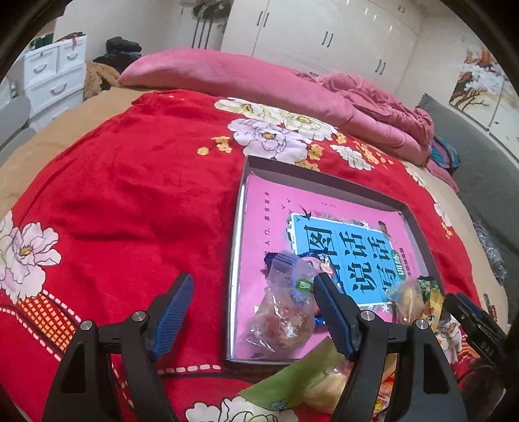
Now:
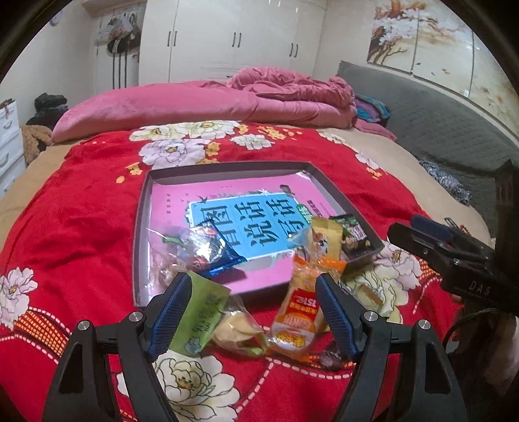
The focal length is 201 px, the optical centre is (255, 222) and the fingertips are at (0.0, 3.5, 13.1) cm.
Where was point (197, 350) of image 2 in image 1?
[281, 407]
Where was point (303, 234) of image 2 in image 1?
[398, 290]
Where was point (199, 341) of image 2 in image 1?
[289, 399]
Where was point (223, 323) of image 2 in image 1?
[323, 384]
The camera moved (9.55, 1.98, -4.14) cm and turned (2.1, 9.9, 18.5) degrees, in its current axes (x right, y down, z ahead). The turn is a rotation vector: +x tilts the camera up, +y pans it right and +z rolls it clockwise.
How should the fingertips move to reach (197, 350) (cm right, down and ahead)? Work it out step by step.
In image 1: (281, 407)
Lens distortion: too large to triangulate
Depth by eye ≈ 14.0 cm
Right of the camera ≈ -5.0 cm
Down from the camera ≈ 10.9 cm
From the fingertips = (right, down, depth) - fingertips = (-5.0, 10.9, 14.0) - (0.0, 3.5, 13.1) = (-5.0, 7.4, 0.9) cm
Would closing now pinch that exact spot? no
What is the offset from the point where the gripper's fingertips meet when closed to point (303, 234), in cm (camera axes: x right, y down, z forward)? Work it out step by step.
In image 1: (398, 290)
Lens distortion: too large to triangulate
Depth by eye ≈ 24.7 cm
Right of the camera = (x - centre x) × depth / focal length = (303 - 255) × 24.7 / 201 = 5.9 cm
Down from the camera = (y - centre y) × depth / focal length = (234 - 222) × 24.7 / 201 = 1.5 cm
From the fingertips = (right, down, depth) - fingertips = (5.9, 1.5, 24.7) - (0.0, 3.5, 13.1) = (5.9, -2.0, 11.6) cm
Would closing now pinch that exact spot? no
